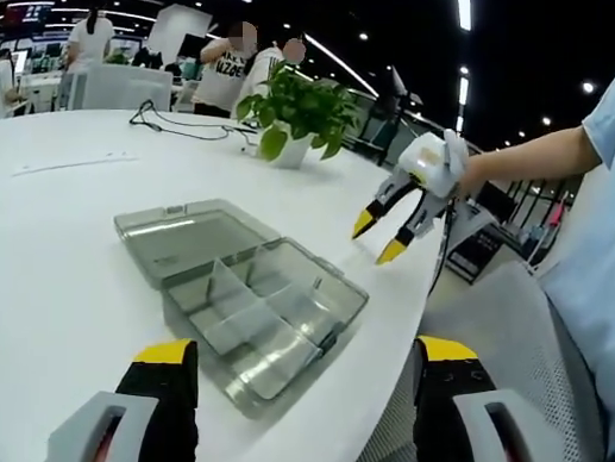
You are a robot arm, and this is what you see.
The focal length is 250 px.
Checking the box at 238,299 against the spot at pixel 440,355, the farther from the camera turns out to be the box at 238,299.
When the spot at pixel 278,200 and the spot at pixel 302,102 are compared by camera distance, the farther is the spot at pixel 302,102.
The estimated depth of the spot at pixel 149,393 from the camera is 59 mm.
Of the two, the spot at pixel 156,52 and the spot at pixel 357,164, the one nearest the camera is the spot at pixel 357,164.
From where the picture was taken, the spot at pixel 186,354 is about 88 mm away.
